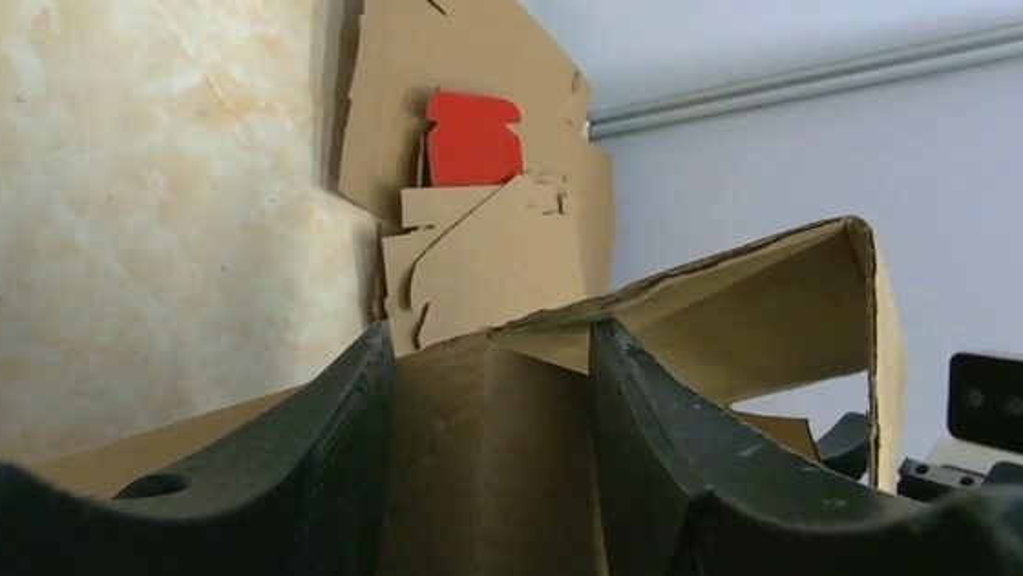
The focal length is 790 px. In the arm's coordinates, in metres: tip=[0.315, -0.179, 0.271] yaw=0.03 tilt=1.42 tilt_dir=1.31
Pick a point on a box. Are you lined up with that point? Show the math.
Box: pixel (525, 544)
Going straight down, the gripper lands at: (497, 336)
Error right in the image ≈ -0.012 m (as if seen from straight overhead; perspective puts the point's pixel right of the landing spot)
Error up in the image ≈ -0.037 m
Image right, in the arm's axes = (cos(yaw), sin(yaw)) = (cos(0.03), sin(0.03)) = (1.000, 0.030)
Image up, in the arm's axes = (-sin(yaw), cos(yaw)) = (-0.030, 1.000)
Move = error right * image right + error up * image up = -0.012 * (1.000, 0.030) + (-0.037) * (-0.030, 1.000) = (-0.011, -0.037) m
Goal = tip + move = (0.315, -0.179) + (-0.011, -0.037) = (0.304, -0.216) m
Length of the move = sqrt((-0.011)^2 + (-0.037)^2) = 0.039 m
Lined up (within 0.02 m)? 0.039 >= 0.02, so no
